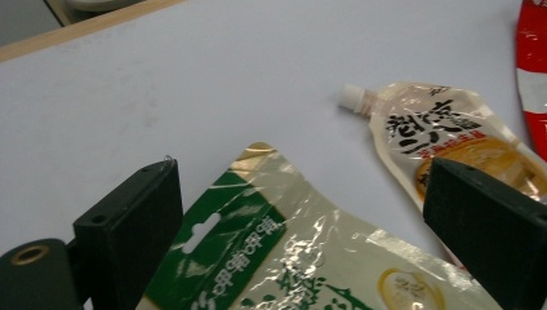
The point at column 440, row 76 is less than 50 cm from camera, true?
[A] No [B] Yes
B
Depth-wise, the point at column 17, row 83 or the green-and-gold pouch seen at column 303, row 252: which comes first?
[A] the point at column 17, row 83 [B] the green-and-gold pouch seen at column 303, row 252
B
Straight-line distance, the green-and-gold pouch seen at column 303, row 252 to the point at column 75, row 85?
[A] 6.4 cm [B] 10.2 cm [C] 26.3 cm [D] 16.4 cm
C
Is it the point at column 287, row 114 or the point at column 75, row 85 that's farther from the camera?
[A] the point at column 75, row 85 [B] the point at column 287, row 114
A
